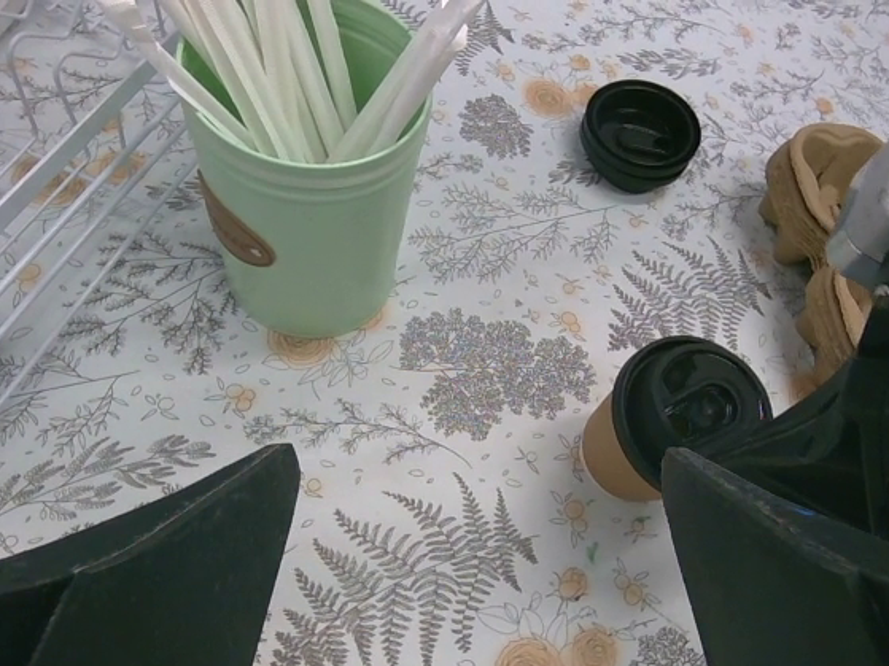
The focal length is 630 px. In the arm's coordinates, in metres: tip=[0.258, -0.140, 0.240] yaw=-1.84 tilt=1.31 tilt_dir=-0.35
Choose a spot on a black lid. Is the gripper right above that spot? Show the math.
Black lid: at (640, 127)
Going straight down, the gripper lands at: (373, 578)
Offset right in the image ≈ 0.179 m
Offset up in the image ≈ 0.344 m
Image right, in the arm's axes = (cos(yaw), sin(yaw)) = (cos(-1.84), sin(-1.84)) = (-0.266, -0.964)
Image up, in the arm's axes = (-sin(yaw), cos(yaw)) = (0.964, -0.266)
Move = offset right × image right + offset up × image up = 0.179 × (-0.266, -0.964) + 0.344 × (0.964, -0.266) = (0.284, -0.264) m
Goal = tip + move = (0.258, -0.140) + (0.284, -0.264) = (0.542, -0.404) m
Distance to move = √(0.284² + (-0.264)²) = 0.388 m
Lined up (within 0.02 m)? 0.388 ≥ 0.02, so no
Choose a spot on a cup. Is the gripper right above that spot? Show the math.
Cup: at (310, 234)
Going straight down, the gripper lands at: (373, 578)
Offset right in the image ≈ -0.052 m
Offset up in the image ≈ 0.135 m
Image right, in the arm's axes = (cos(yaw), sin(yaw)) = (cos(-1.84), sin(-1.84)) = (-0.266, -0.964)
Image up, in the arm's axes = (-sin(yaw), cos(yaw)) = (0.964, -0.266)
Move = offset right × image right + offset up × image up = -0.052 × (-0.266, -0.964) + 0.135 × (0.964, -0.266) = (0.144, 0.014) m
Goal = tip + move = (0.258, -0.140) + (0.144, 0.014) = (0.402, -0.126) m
Distance to move = √(0.144² + 0.014²) = 0.145 m
Lined up (within 0.02 m)? 0.145 ≥ 0.02, so no
